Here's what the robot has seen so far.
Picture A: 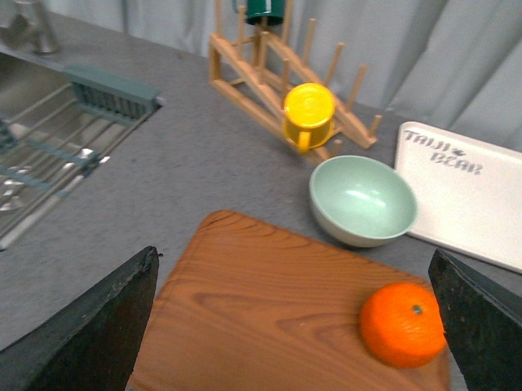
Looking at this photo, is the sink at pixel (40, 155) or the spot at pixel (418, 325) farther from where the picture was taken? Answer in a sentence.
The sink at pixel (40, 155) sits farther back.

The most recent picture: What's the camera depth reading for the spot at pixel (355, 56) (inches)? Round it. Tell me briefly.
24 inches from the camera.

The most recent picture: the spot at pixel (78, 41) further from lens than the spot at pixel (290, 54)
Yep

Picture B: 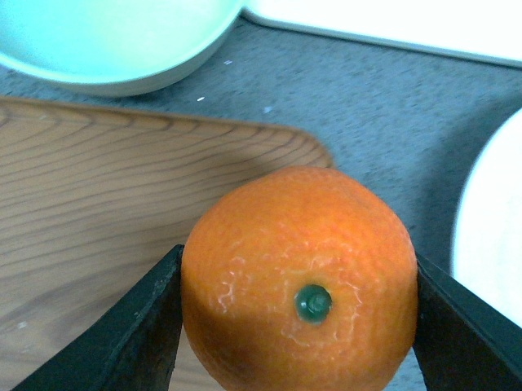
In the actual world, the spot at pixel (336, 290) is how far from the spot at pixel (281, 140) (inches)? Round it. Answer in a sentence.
That's roughly 5 inches.

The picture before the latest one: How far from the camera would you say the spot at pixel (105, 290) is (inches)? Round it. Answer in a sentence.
It's about 3 inches away.

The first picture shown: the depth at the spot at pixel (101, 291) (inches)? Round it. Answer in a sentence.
I'd estimate 3 inches.

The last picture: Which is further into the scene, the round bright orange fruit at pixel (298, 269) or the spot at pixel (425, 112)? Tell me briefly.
Looks like the spot at pixel (425, 112).

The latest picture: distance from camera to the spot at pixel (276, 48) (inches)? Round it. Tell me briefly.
Estimated at 8 inches.

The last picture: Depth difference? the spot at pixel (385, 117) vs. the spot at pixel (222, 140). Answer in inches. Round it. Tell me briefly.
Close to 1 inch.

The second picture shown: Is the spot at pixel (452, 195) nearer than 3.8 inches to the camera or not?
Nope

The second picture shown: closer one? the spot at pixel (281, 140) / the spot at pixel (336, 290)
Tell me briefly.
Looks like the spot at pixel (336, 290).

